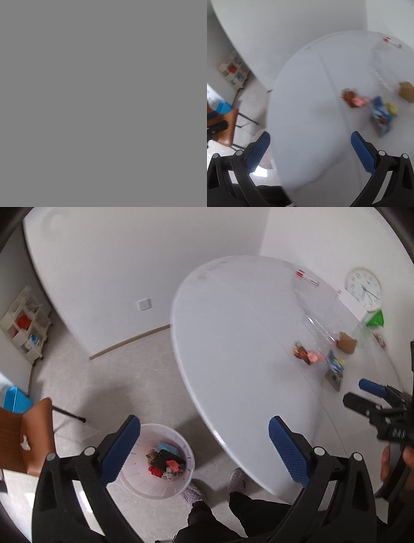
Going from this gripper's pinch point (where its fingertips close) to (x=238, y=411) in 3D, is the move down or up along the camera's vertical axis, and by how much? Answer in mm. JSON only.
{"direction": "down", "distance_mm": 31}

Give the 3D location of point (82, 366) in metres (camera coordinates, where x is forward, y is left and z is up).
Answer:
(1.167, 1.132, 0.080)

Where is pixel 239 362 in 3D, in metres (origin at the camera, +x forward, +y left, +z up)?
(0.328, -0.074, 0.028)

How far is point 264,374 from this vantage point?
31.7 centimetres

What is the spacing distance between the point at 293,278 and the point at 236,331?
590 mm

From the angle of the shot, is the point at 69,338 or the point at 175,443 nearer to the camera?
the point at 175,443

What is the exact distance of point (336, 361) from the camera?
311 millimetres

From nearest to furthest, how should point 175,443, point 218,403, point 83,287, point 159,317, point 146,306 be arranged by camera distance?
1. point 218,403
2. point 175,443
3. point 83,287
4. point 146,306
5. point 159,317

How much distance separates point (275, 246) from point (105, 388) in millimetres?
1785

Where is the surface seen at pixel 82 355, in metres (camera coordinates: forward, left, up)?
(1.225, 1.208, 0.197)

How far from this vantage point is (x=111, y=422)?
3.159 feet

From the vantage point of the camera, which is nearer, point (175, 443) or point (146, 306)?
point (175, 443)

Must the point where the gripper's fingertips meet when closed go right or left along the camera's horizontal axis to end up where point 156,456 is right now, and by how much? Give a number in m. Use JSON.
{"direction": "left", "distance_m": 0.195}

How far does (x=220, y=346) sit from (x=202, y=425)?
76.0 cm

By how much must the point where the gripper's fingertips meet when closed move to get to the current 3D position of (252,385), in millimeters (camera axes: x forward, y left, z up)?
(172, -94, 15)

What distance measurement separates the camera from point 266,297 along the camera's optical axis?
1.533ft

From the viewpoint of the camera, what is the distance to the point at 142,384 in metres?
1.119

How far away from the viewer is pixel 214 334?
0.363 metres

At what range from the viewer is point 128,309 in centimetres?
104.5

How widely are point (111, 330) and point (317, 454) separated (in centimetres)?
140.0

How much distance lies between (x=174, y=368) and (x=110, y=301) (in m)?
0.711

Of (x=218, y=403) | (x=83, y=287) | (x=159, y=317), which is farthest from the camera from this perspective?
(x=159, y=317)

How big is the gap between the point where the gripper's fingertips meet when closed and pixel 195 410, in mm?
941

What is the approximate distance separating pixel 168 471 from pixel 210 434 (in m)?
0.452

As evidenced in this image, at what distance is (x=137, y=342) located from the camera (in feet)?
4.297

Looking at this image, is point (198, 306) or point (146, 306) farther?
point (146, 306)

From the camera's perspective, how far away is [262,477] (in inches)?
8.58
